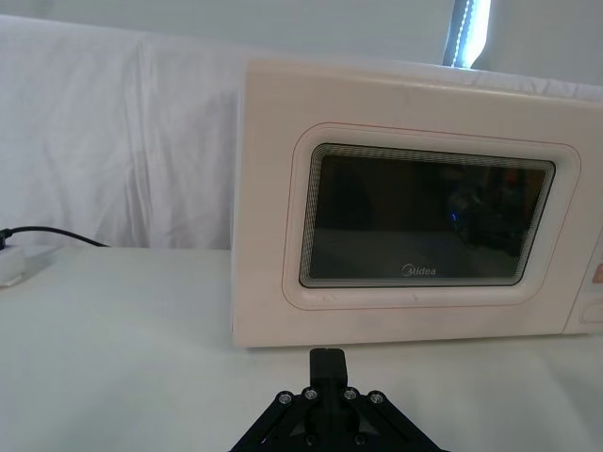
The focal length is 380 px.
Q: Locate a door and estimate the distance from the camera (inches).
A: column 424, row 226, 13.0 inches
Q: How far apart are pixel column 136, row 243 and pixel column 26, row 256 in real space, point to point? In inches, please. Digits only.
A: 6.2
Q: how far pixel column 465, row 142 from pixel column 61, row 263
In inches, please. Digits only.
A: 19.5
